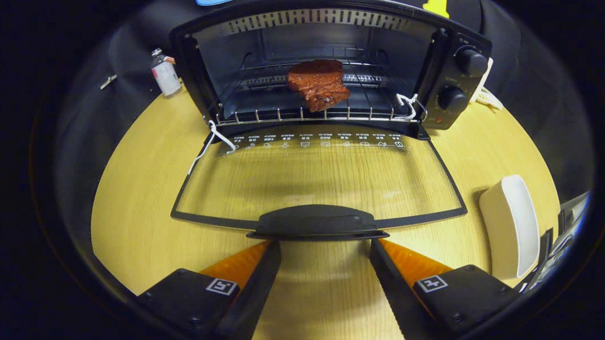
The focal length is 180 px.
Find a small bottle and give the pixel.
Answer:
[165,74]

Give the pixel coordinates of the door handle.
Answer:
[316,222]

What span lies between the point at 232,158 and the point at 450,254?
288 mm

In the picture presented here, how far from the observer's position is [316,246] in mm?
156

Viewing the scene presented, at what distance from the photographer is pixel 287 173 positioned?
20.5cm

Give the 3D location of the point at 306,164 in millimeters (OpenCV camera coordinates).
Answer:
(4, -7, 210)

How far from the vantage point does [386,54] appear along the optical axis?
226 millimetres

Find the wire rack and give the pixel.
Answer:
[271,113]

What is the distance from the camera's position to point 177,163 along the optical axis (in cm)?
23.8

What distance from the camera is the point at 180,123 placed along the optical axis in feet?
1.00

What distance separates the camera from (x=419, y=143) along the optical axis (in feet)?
0.71

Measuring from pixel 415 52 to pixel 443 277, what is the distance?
0.816 feet

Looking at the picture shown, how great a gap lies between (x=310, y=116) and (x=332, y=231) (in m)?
0.13

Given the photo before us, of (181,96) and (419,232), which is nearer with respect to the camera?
(419,232)

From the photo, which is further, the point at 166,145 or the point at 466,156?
the point at 166,145

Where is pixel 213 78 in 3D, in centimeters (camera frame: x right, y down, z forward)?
(-11.1, -12.4, 17.8)

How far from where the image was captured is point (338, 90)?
148 millimetres

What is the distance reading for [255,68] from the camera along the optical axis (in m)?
0.26

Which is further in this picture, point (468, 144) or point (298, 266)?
point (468, 144)

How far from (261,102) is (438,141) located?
27.2 cm

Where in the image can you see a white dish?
[510,229]

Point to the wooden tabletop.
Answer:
[136,184]

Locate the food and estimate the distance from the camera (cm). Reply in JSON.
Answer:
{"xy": [319, 84], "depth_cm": 15.5}
